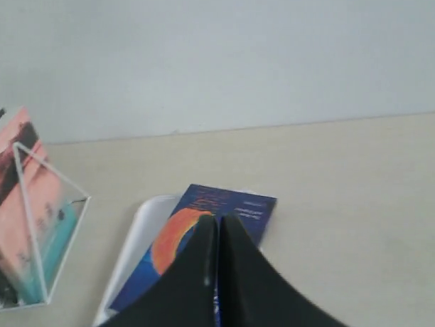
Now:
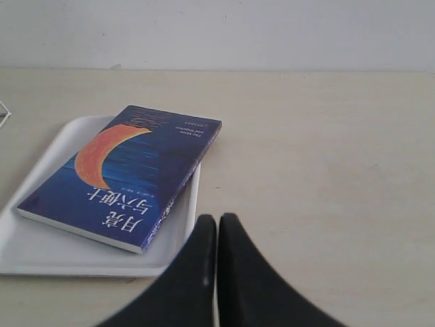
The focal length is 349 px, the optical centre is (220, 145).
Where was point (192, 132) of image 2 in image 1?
[251, 214]
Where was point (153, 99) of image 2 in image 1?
[211, 168]
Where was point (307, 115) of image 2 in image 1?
[362, 177]
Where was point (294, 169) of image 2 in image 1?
[355, 248]
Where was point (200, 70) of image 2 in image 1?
[250, 128]
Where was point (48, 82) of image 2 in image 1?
[117, 157]
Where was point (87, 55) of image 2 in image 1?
[147, 126]
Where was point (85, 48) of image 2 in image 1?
[145, 121]
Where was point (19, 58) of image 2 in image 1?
[90, 134]
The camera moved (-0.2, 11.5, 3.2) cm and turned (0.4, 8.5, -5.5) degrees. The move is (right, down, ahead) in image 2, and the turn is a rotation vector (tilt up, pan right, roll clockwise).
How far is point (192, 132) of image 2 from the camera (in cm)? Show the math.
Match in image 1: (251, 214)
Lens distortion: small
With the camera's turn undone = (251, 214) rotated by (-0.4, -8.5, 5.5) degrees = (192, 217)
Shift in y = 217 - 132 = 85 px
Pixels from centre = 217 - 145 = 72 px
Depth = (focal length × move down - pixels from centre × move ahead) / shift = (349 × 11.5 - 72 × 3.2) / 85 = (4013.5 - 230.4) / 85 = 3783.1 / 85 = 44.5 cm
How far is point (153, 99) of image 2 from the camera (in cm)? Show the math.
Match in image 1: (211, 168)
Lens distortion: small
With the camera's turn undone = (211, 168) rotated by (-0.4, -8.5, 5.5) degrees = (156, 167)
Shift in y = 167 - 99 = 68 px
Pixels from centre = 167 - 145 = 22 px
Depth = (focal length × move down - pixels from centre × move ahead) / shift = (349 × 11.5 - 22 × 3.2) / 68 = (4013.5 - 70.4) / 68 = 3943.1 / 68 = 58.0 cm
